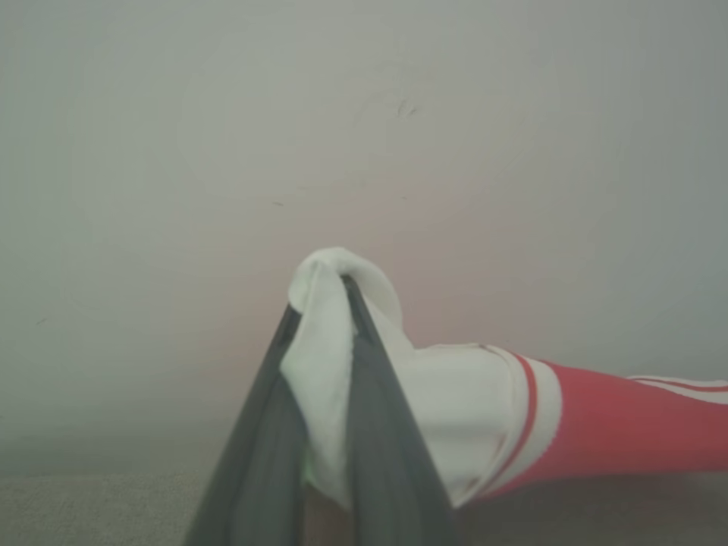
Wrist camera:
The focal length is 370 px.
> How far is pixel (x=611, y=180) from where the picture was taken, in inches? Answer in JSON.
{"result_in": 15.9}
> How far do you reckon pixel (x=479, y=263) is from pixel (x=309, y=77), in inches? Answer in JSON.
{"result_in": 9.9}
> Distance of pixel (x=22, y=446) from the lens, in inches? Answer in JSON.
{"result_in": 14.3}
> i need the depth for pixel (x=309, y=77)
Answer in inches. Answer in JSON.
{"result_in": 11.8}
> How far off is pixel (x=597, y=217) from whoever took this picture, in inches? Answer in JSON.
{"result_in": 16.5}
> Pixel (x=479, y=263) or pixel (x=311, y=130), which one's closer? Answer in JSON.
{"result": "pixel (x=311, y=130)"}
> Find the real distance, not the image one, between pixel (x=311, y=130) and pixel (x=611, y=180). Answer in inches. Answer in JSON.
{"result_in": 12.8}
